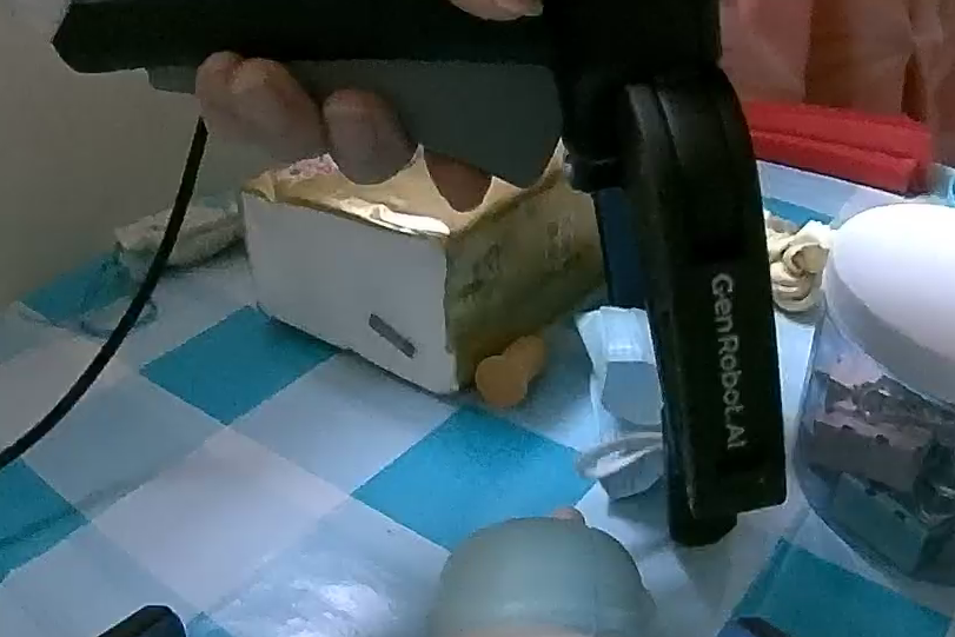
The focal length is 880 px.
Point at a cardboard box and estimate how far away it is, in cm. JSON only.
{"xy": [399, 278], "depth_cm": 26.4}
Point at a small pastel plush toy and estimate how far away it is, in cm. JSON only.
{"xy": [523, 634], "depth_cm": 15.7}
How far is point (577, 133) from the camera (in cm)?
16.3
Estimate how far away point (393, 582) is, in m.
0.221
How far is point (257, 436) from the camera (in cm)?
27.0
